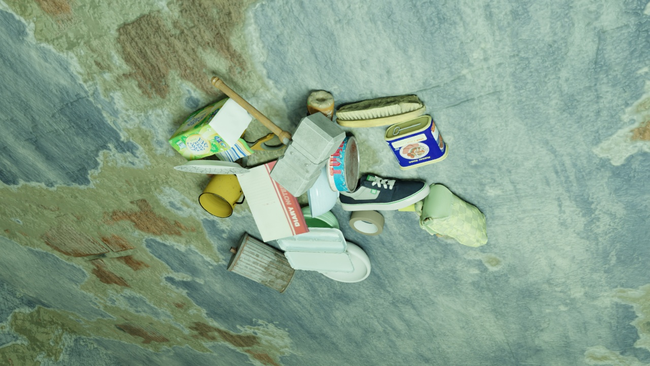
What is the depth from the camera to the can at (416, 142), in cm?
103.0
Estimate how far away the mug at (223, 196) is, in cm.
130.3
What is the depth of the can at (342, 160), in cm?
108.0
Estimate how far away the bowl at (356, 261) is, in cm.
140.7
